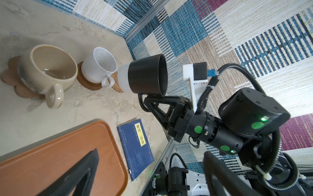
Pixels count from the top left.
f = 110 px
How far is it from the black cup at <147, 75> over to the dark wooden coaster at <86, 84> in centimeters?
26.8
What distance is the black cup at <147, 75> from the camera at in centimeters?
22.0
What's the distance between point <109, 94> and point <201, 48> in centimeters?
51.6
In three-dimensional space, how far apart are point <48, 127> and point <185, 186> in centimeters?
43.7
